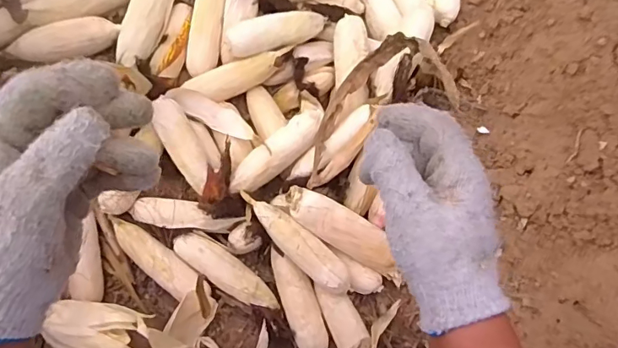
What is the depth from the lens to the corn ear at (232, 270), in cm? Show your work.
Opposite edges: (179, 235), (274, 310)
Actual size parallel to the image plane ≈ 20.8 cm
Size in pixels = √((274 − 179)² + (310 − 235)²) = 121 px
Focal length ≈ 470 px
Depth = focal length × actual size / size in pixels = 470 × 20.8 / 121 = 80.8 cm
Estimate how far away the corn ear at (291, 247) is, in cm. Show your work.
Opposite edges: (242, 193), (347, 290)
Actual size parallel to the image plane ≈ 24.2 cm
Size in pixels = √((347 − 242)² + (290 − 193)²) = 143 px
Depth = focal length × actual size / size in pixels = 470 × 24.2 / 143 = 79.5 cm
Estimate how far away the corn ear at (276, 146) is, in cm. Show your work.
Opposite edges: (319, 104), (232, 193)
Actual size parallel to the image plane ≈ 21.4 cm
Size in pixels = √((319 − 232)² + (193 − 104)²) = 124 px
Depth = focal length × actual size / size in pixels = 470 × 21.4 / 124 = 81.1 cm
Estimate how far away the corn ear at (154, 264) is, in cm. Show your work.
Opposite edges: (110, 219), (192, 291)
Actual size parallel to the image plane ≈ 18.6 cm
Size in pixels = √((192 − 110)² + (291 − 219)²) = 109 px
Depth = focal length × actual size / size in pixels = 470 × 18.6 / 109 = 80.2 cm
